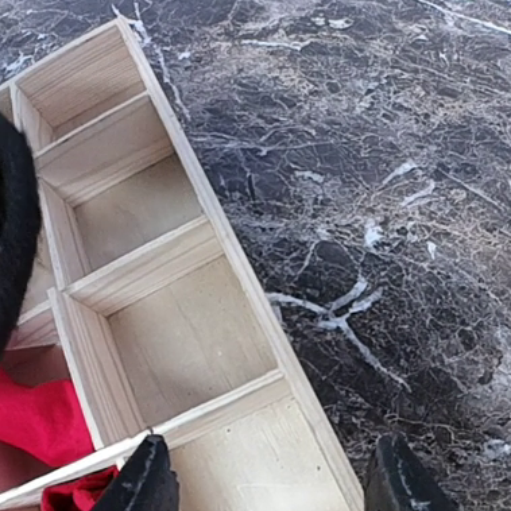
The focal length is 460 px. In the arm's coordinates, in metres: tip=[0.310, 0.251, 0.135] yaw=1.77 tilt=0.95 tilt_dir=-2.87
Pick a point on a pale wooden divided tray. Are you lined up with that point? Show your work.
Pale wooden divided tray: pixel (147, 306)
Where the gripper would land if it went straight down: (301, 457)
Error right in the image ≈ -0.076 m
Error up in the image ≈ 0.073 m
Image right, in the arm's axes = (cos(yaw), sin(yaw)) = (cos(1.77), sin(1.77)) = (-0.198, 0.980)
Image up, in the arm's axes = (-sin(yaw), cos(yaw)) = (-0.980, -0.198)
Move = error right × image right + error up × image up = -0.076 × (-0.198, 0.980) + 0.073 × (-0.980, -0.198) = (-0.056, -0.089) m
Target = tip + move = (0.310, 0.251) + (-0.056, -0.089) = (0.254, 0.162) m
Distance to move = √((-0.056)² + (-0.089)²) = 0.105 m
Lined up (within 0.02 m)? 0.105 ≥ 0.02, so no
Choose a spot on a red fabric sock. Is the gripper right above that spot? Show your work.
Red fabric sock: pixel (35, 418)
Where the gripper would land if it went straight down: (301, 457)
Error right in the image ≈ -0.112 m
Error up in the image ≈ 0.011 m
Image right, in the arm's axes = (cos(yaw), sin(yaw)) = (cos(1.77), sin(1.77)) = (-0.198, 0.980)
Image up, in the arm's axes = (-sin(yaw), cos(yaw)) = (-0.980, -0.198)
Move = error right × image right + error up × image up = -0.112 × (-0.198, 0.980) + 0.011 × (-0.980, -0.198) = (0.011, -0.112) m
Target = tip + move = (0.310, 0.251) + (0.011, -0.112) = (0.321, 0.139) m
Distance to move = √(0.011² + (-0.112)²) = 0.113 m
Lined up (within 0.02 m)? 0.113 ≥ 0.02, so no
